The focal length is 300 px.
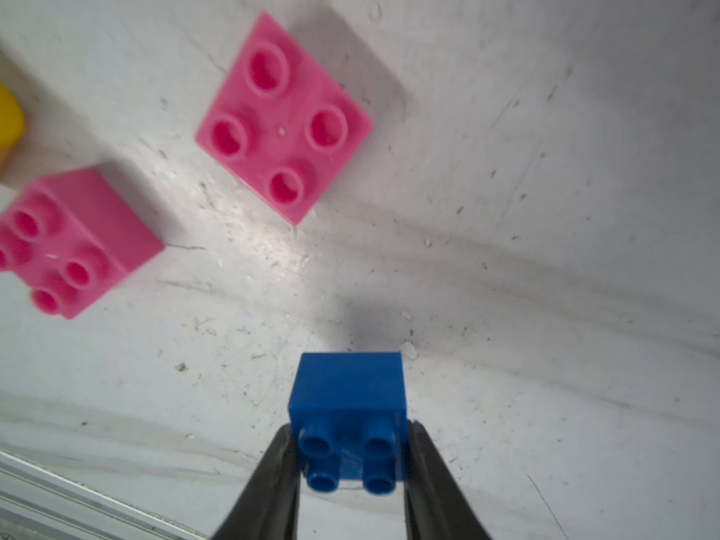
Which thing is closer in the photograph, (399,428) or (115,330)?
(399,428)

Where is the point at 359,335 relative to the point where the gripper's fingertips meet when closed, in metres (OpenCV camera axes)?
(0.002, -0.027, 0.022)

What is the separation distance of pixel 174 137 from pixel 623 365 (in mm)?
176

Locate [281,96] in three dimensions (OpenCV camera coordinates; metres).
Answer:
(-0.017, -0.036, 0.066)

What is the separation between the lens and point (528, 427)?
0.136 meters

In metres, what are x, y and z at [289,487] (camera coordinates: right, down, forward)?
(-0.018, 0.052, 0.077)

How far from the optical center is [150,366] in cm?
12.5

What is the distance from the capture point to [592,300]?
0.109 metres

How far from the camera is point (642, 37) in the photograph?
0.255 feet

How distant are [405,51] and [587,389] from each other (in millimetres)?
136

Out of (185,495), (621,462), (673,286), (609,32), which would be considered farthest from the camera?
(185,495)

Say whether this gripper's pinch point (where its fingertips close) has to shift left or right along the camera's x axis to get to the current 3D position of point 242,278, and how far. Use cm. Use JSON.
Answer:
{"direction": "left", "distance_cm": 4.0}

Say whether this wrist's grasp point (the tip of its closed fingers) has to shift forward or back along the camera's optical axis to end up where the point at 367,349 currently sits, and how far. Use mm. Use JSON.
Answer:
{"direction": "forward", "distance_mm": 25}

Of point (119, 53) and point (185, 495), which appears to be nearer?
point (119, 53)

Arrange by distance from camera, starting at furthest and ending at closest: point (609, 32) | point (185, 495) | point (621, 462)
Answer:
point (185, 495) > point (621, 462) > point (609, 32)

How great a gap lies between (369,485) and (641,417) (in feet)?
0.413

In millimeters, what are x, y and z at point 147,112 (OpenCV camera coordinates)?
(-61, -42, 86)

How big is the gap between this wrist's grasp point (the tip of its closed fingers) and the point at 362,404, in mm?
25

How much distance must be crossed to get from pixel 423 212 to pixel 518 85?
0.129 feet

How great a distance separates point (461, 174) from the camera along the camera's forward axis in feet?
0.301

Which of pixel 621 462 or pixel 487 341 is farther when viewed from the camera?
pixel 621 462

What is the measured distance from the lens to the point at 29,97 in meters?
0.084

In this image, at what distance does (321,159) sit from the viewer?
0.072 metres

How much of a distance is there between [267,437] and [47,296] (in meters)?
0.100

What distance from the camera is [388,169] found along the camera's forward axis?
0.300ft

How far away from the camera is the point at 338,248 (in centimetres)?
10.2
